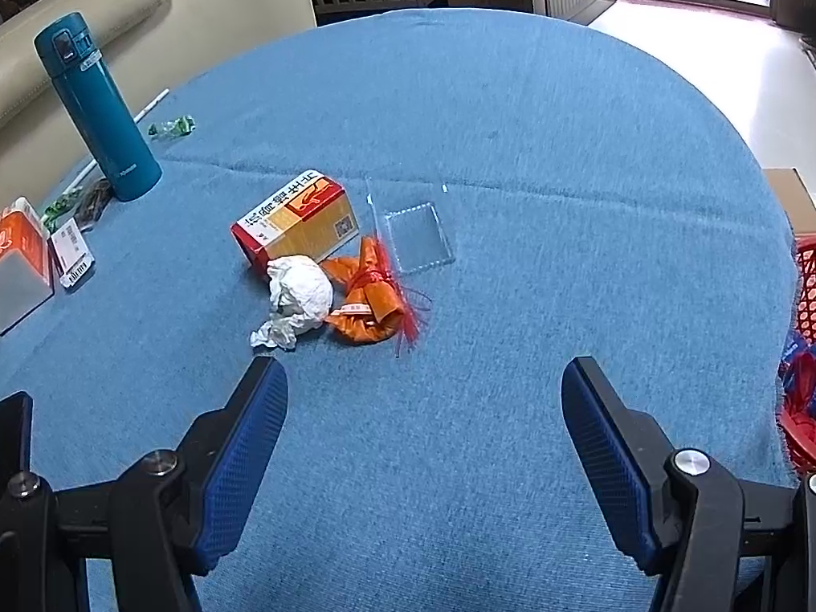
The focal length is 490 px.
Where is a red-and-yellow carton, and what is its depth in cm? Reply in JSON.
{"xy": [298, 219], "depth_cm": 33.5}
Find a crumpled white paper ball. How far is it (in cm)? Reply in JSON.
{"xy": [301, 291], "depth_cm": 29.3}
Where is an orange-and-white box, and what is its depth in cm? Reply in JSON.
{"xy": [9, 264], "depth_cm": 35.7}
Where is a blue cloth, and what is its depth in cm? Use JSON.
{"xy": [503, 183], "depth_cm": 39.2}
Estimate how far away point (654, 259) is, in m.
0.31
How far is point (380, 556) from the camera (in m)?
0.21
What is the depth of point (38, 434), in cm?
28.4
